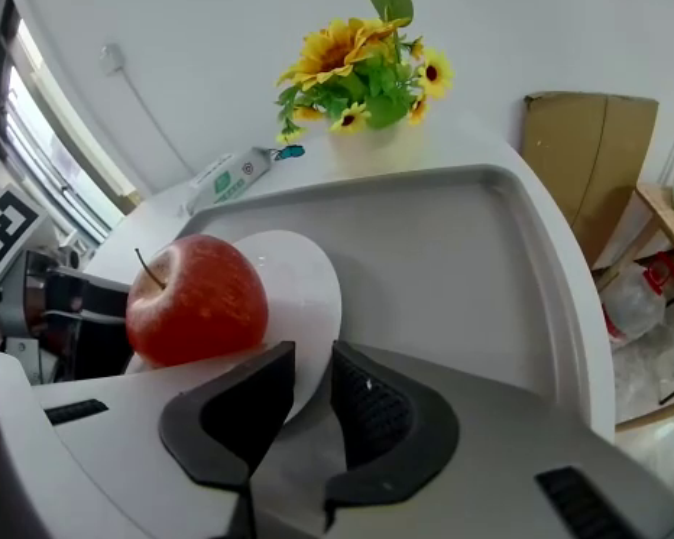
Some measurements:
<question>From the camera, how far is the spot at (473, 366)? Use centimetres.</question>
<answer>10.2 centimetres.</answer>
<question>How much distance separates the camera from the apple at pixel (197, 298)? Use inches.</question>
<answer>3.9 inches.</answer>
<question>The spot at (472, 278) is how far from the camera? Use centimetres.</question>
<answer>12.6 centimetres.</answer>
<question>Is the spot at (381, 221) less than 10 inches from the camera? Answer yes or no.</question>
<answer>Yes.</answer>
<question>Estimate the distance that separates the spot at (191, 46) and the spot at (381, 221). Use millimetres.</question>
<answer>655 millimetres.</answer>
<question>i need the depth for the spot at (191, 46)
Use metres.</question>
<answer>0.300 metres.</answer>
